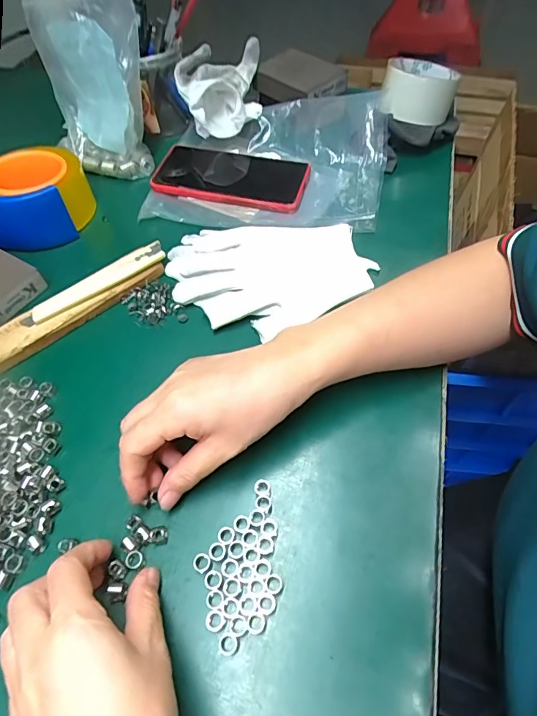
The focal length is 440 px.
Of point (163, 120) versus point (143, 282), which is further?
point (163, 120)

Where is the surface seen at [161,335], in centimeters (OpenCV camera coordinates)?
(-9.3, -1.9, 37.9)

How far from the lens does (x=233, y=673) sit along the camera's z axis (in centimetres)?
24.0

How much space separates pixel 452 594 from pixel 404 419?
4.94 inches

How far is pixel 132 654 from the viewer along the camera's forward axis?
0.661 feet

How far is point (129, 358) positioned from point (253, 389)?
0.502 feet

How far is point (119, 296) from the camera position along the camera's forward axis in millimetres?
396

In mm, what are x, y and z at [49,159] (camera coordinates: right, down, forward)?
(-224, -202, 447)

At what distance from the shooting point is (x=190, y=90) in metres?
0.471

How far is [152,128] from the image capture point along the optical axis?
21.03 inches

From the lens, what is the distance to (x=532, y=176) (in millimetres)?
676

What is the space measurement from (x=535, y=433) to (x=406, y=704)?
590mm

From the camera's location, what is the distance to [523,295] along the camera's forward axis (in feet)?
0.955

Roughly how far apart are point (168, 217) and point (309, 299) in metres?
0.183

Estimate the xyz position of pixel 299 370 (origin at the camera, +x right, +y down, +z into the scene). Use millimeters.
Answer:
(20, 8, 277)

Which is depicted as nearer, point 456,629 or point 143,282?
point 456,629

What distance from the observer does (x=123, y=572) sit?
267 millimetres

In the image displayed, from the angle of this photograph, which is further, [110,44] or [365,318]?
[110,44]

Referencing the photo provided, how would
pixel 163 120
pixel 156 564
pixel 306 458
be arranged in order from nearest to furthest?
pixel 156 564, pixel 306 458, pixel 163 120

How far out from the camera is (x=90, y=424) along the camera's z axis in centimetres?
33.8

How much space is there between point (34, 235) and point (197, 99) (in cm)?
22.3

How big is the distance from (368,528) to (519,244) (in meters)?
0.214

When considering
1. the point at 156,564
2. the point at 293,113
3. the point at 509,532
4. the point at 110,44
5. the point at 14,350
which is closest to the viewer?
the point at 509,532
